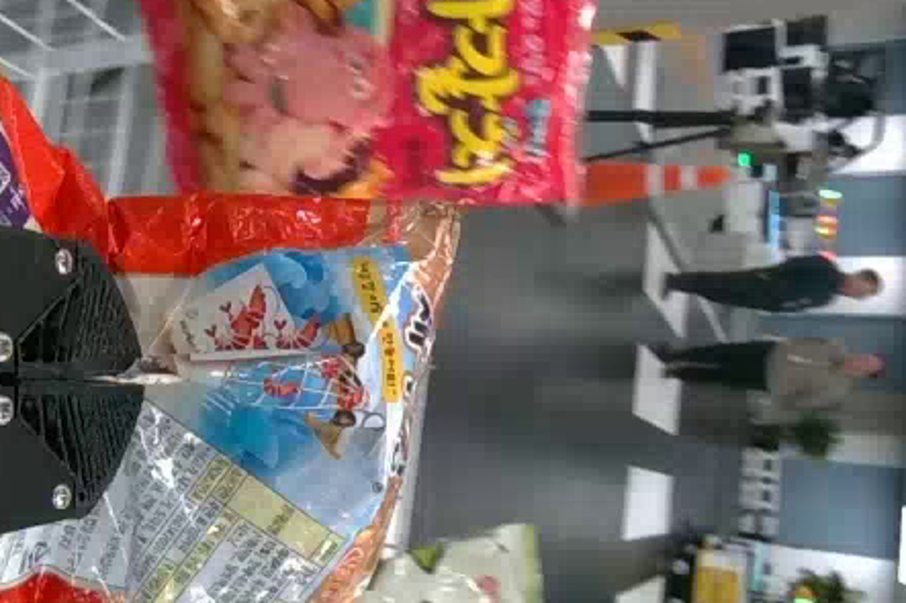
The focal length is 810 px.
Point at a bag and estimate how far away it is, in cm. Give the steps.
Location: (387, 45)
Endpoints: (152, 44), (587, 44)
Span in pixels = 587 - 152 = 435 px
Physical span ≈ 22.2 cm
Depth = focal length * physical span / span in pixels = 810 * 22.2 / 435 = 41.3 cm
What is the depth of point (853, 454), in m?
6.467
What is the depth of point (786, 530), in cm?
662.5
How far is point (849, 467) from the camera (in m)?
6.490
